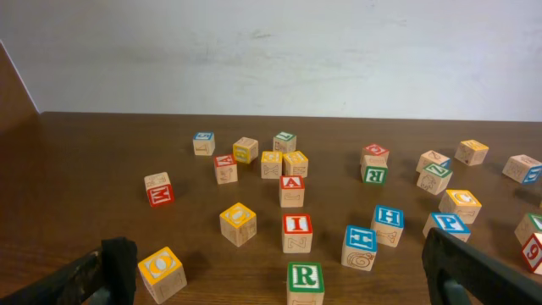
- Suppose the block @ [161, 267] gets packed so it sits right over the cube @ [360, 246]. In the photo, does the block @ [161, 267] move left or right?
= right
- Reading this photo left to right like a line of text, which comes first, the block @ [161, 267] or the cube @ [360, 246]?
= the block
